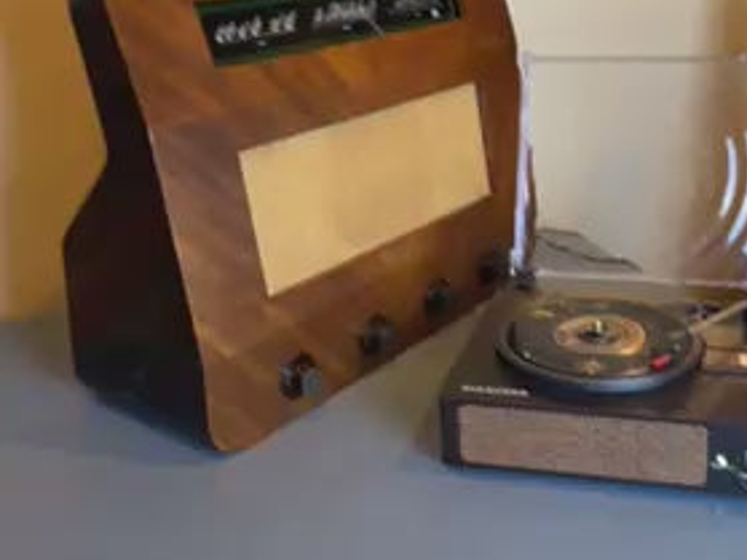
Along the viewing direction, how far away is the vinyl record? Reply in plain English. Looks like 1.5 m.
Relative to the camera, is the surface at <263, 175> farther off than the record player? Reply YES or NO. NO
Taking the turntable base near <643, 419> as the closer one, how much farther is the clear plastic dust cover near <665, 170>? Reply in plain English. Around 0.6 m deeper.
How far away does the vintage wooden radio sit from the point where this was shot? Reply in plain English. That's 1.5 m.
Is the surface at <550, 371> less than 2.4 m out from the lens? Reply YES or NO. YES
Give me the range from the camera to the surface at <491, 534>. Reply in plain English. Close to 1.4 m.
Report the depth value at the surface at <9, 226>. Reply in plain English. Looks like 1.7 m.
